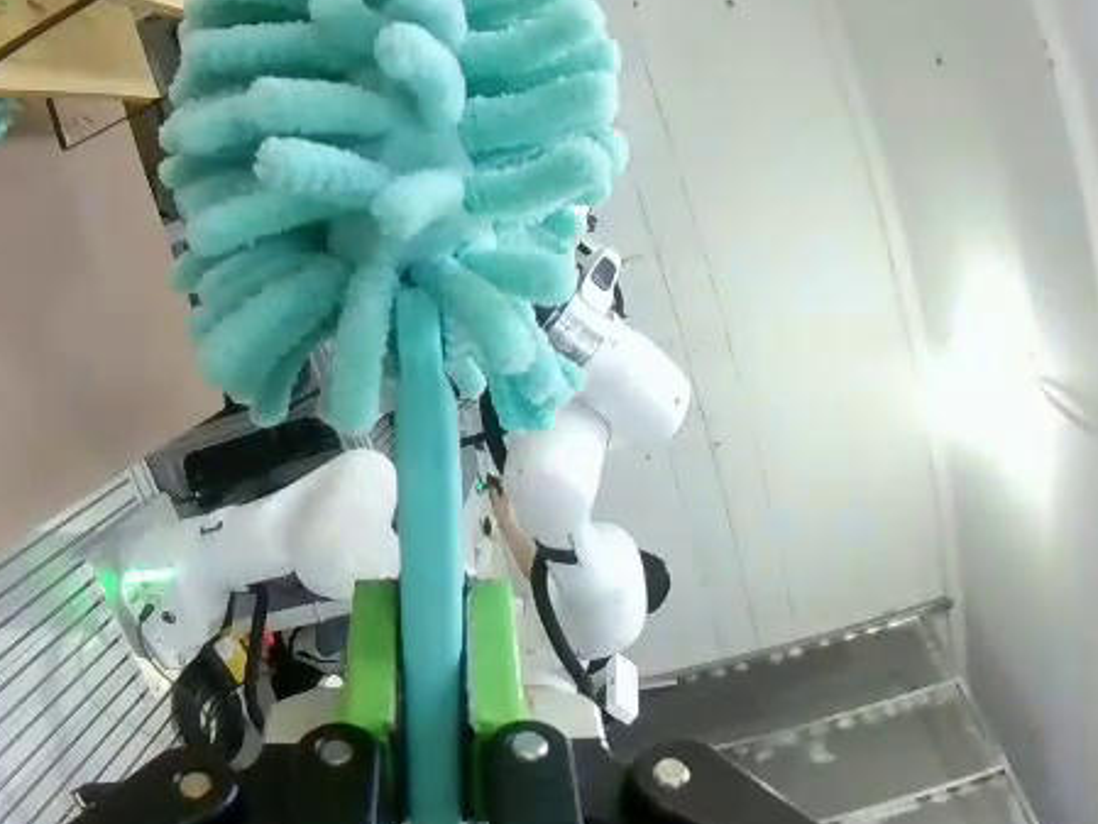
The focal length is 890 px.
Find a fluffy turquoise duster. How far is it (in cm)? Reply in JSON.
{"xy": [399, 86], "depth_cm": 11.6}
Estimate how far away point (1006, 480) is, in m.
2.679
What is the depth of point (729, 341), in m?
3.577
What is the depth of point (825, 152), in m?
3.272
